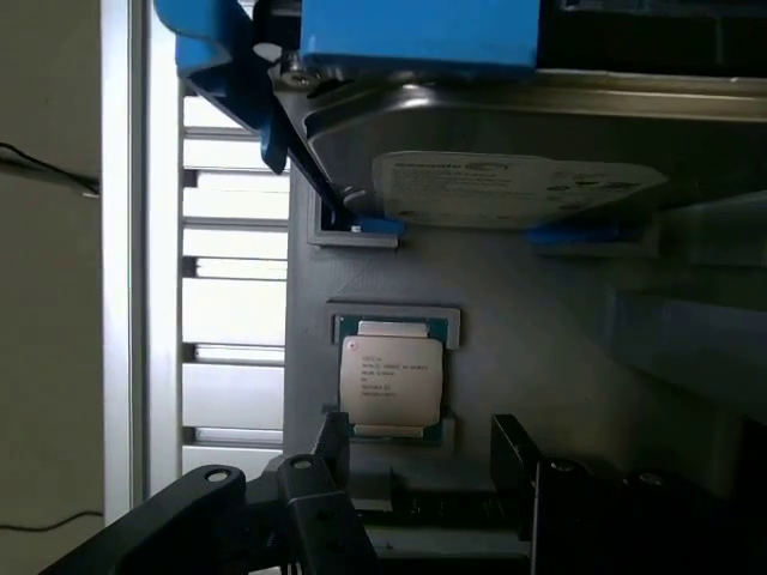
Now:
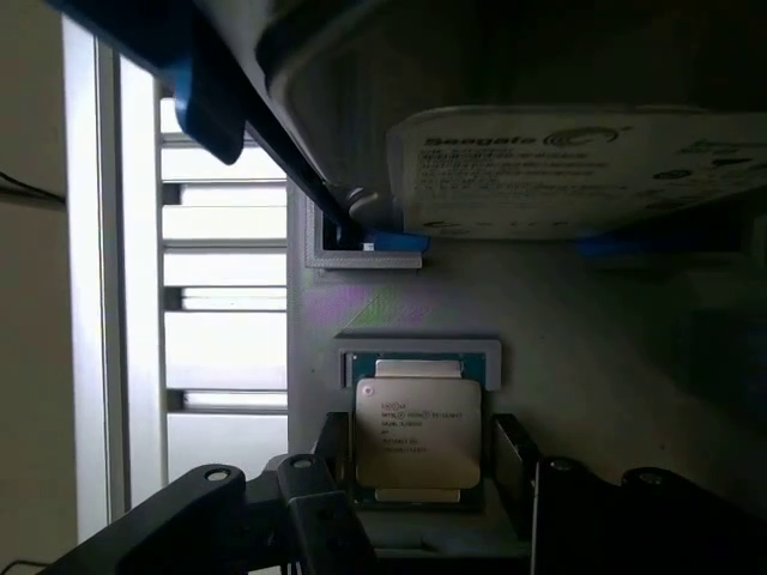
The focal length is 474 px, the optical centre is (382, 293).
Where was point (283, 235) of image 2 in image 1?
[284, 216]
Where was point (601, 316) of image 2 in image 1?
[542, 292]
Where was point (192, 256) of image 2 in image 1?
[207, 232]
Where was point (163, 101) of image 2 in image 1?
[186, 99]
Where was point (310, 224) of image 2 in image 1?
[312, 209]
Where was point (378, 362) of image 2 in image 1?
[360, 323]
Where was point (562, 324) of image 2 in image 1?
[511, 297]
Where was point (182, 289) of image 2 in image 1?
[197, 259]
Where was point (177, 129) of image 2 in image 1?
[197, 124]
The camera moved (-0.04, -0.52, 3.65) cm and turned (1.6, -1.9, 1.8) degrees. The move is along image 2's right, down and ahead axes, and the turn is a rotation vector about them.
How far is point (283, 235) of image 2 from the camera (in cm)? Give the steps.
Same point in image 1: (284, 216)
Lens distortion: small
Corrected for the turn = (284, 216) rotated by (-1.6, 1.9, -1.8) degrees = (299, 233)
Disparity in x = 299 - 283 = 16 px
Pixels from centre = 299 - 382 = -83 px
Depth = (focal length × move right - pixels from centre × move ahead) / disparity = (474 × (-0.04) - (-83) × 3.65) / 16 = (-18.96 - (-302.95)) / 16 = 283.99 / 16 = 17.7 cm
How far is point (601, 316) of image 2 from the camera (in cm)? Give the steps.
Same point in image 1: (542, 292)
Lens distortion: small
Corrected for the turn = (542, 292) rotated by (-1.6, 1.9, -1.8) degrees = (560, 300)
Disparity in x = 560 - 601 = -41 px
Pixels from centre = 560 - 382 = 178 px
Depth = (focal length × move right - pixels from centre × move ahead) / disparity = (474 × (-0.04) - 178 × 3.65) / (-41) = (-18.96 - 649.7) / (-41) = -668.66 / (-41) = 16.3 cm
